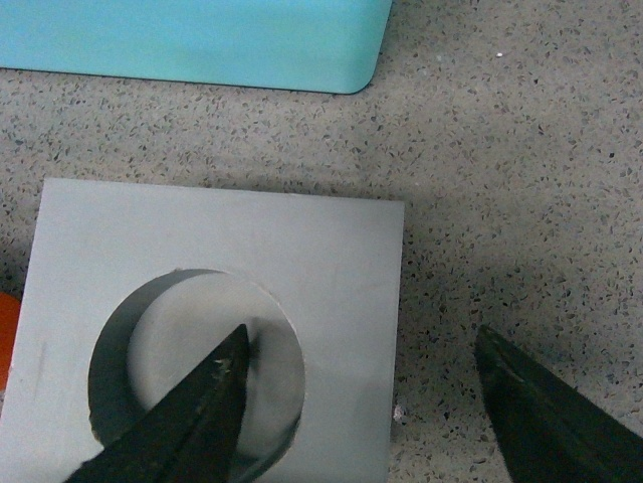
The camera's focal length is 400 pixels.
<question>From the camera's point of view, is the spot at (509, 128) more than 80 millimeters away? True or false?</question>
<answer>True.</answer>
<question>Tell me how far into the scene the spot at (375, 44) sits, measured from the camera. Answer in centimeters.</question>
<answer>14 centimeters.</answer>
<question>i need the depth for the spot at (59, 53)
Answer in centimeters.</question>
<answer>16 centimeters.</answer>
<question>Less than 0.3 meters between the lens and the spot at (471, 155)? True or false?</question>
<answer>True.</answer>
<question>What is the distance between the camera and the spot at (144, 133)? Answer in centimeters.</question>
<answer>18 centimeters.</answer>
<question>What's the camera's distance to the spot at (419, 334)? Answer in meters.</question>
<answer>0.16 meters.</answer>
